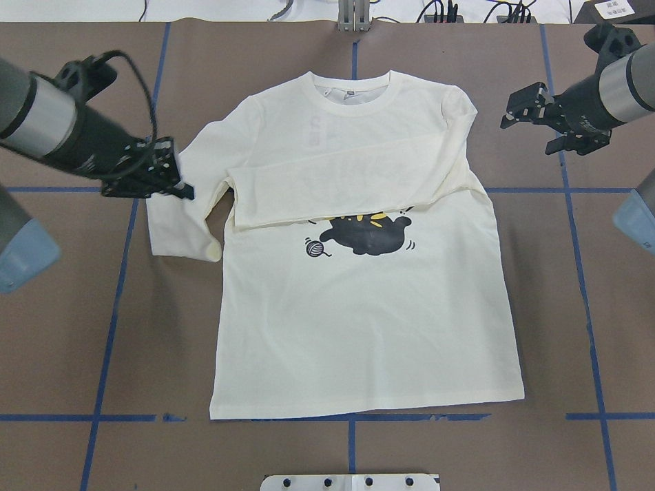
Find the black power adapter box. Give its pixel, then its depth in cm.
(625, 12), 110.9 cm
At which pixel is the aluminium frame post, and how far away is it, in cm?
(353, 15), 99.2 cm
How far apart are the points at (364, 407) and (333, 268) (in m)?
0.24
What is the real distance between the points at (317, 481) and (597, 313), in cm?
53.3
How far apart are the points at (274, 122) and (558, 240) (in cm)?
58.0
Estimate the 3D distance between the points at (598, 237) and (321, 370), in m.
0.54
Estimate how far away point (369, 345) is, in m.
0.79
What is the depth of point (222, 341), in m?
0.79
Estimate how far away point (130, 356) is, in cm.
78.9
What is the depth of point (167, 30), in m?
1.02
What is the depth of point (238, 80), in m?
0.98
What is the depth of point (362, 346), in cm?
79.6
